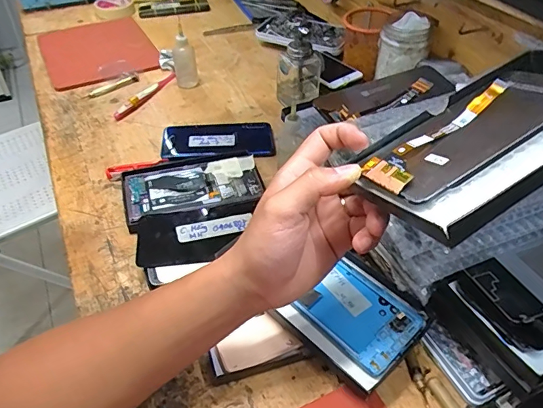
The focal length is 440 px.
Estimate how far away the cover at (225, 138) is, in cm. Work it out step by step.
Edges: (161, 143), (274, 139)
Real span parallel to the image plane ≈ 16.1 cm
Span in pixels = √((274 − 161)² + (143 − 139)²) = 113 px
Distance from the camera = focal length × real span / span in pixels = 440 × 16.1 / 113 = 62.7 cm
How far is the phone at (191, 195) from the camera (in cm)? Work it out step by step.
Edges: (123, 204), (258, 172)
Real span parallel to the image plane ≈ 17.3 cm
Span in pixels = √((258 − 123)² + (204 − 172)²) = 139 px
Distance from the camera = focal length × real span / span in pixels = 440 × 17.3 / 139 = 54.8 cm
